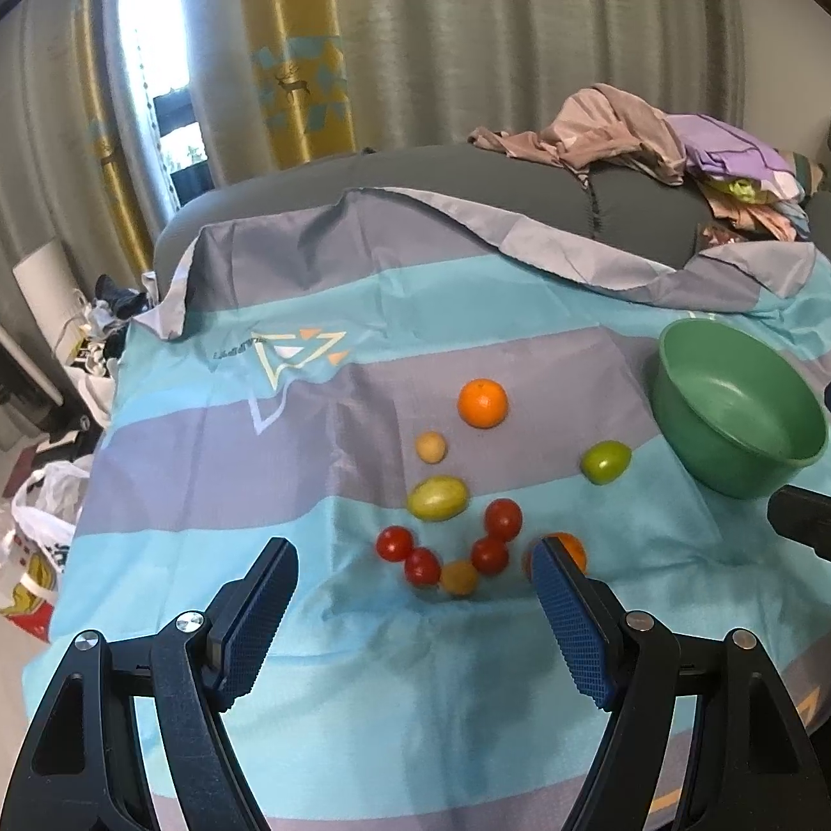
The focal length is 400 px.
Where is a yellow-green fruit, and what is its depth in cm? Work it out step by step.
Pixel: (439, 497)
Edges: (410, 512), (465, 485)
Size in pixels = sqrt((465 - 410)^2 + (512 - 485)^2) = 61 px
True size: about 4.6 cm
Depth = focal length * true size / size in pixels = 400 * 4.6 / 61 = 30.2 cm
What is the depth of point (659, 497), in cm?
27.3
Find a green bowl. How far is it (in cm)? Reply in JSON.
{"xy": [734, 411], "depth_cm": 33.8}
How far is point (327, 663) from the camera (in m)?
0.207
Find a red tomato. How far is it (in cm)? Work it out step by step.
Pixel: (503, 518)
Edges: (503, 498), (503, 541)
Size in pixels = 541 - 498 = 43 px
True size: about 3.1 cm
Depth = focal length * true size / size in pixels = 400 * 3.1 / 43 = 28.8 cm
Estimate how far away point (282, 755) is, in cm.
17.8
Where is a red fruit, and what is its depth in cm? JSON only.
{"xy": [489, 555], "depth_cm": 25.8}
